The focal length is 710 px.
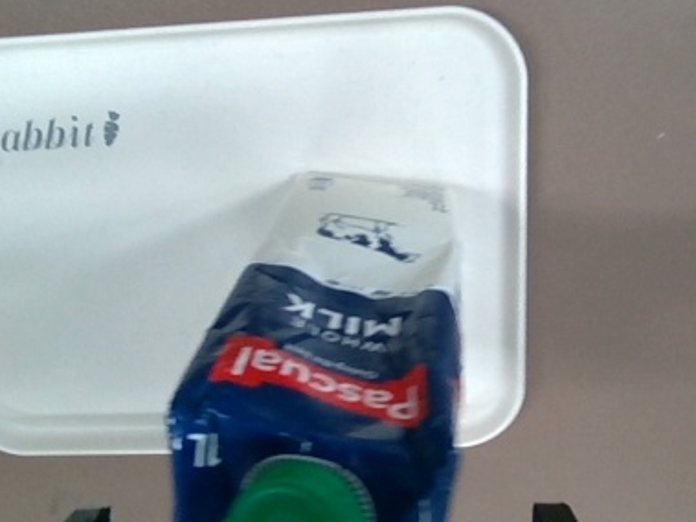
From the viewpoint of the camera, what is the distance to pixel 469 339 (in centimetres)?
35.6

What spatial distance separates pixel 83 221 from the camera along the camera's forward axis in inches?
13.75

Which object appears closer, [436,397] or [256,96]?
[436,397]

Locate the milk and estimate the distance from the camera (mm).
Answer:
(313, 497), 156 mm

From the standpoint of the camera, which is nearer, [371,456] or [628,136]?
[371,456]

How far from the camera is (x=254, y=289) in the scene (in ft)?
0.72

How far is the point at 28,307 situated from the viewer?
36.9 centimetres

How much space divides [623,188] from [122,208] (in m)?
0.24

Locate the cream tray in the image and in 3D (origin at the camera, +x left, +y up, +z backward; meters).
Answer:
[56, 258], at (0.145, 0.001, -0.357)

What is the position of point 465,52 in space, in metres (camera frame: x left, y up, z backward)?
(-0.051, 0.091, -0.307)

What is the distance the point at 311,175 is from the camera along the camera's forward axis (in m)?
0.33

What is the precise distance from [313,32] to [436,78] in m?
0.06

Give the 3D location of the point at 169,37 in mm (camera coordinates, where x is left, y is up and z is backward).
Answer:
(79, 99, -317)

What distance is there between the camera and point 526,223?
0.34 meters

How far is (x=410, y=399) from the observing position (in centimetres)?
17.8

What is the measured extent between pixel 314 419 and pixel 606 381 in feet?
0.81

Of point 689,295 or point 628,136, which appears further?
point 689,295

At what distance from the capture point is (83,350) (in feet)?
1.23

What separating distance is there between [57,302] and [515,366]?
9.26 inches
